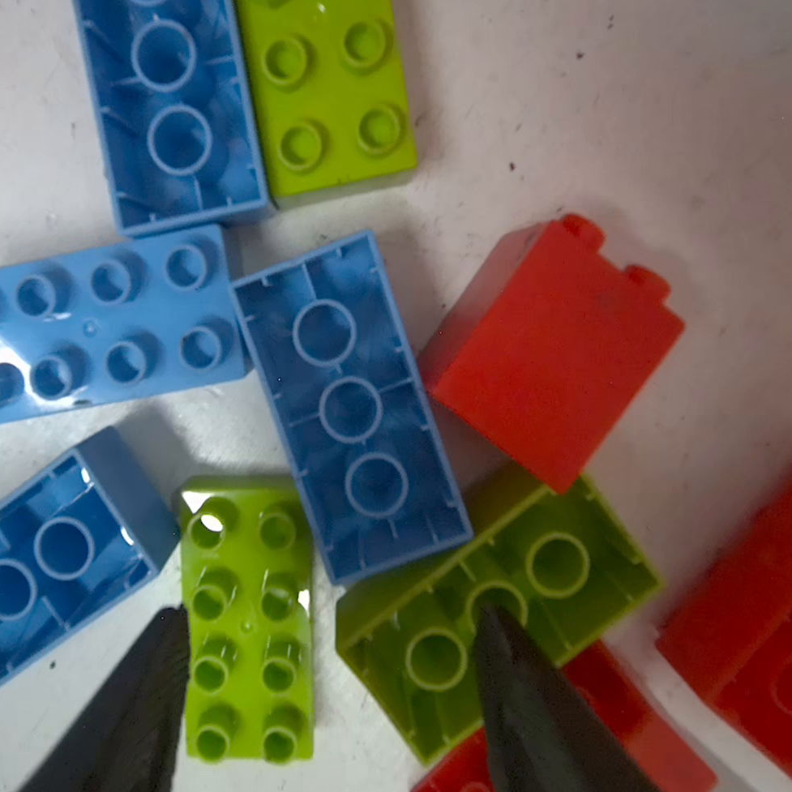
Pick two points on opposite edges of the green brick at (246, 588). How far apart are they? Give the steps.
Real size ≈ 6.3 cm
Edges: (245, 477), (249, 758)
Apparent size = √((249 − 245)² + (758 − 477)²) = 281 px
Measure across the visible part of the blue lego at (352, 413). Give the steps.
Real size ≈ 6.3 cm
Edges: (299, 258), (404, 562)
Apparent size = √((404 − 299)² + (562 − 258)²) = 322 px
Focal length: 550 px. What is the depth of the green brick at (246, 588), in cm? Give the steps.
Distance from the camera = focal length × real size / apparent size = 550 × 6.3 / 281 = 12.3 cm
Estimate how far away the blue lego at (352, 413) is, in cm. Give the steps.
Distance from the camera = focal length × real size / apparent size = 550 × 6.3 / 322 = 10.8 cm
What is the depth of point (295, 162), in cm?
11.3
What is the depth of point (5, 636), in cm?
13.0
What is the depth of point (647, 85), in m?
0.129
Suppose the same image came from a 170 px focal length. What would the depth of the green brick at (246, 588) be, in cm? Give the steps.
Distance from the camera = focal length × real size / apparent size = 170 × 6.3 / 281 = 3.8 cm
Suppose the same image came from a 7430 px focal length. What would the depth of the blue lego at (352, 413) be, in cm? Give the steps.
Distance from the camera = focal length × real size / apparent size = 7430 × 6.3 / 322 = 145.4 cm
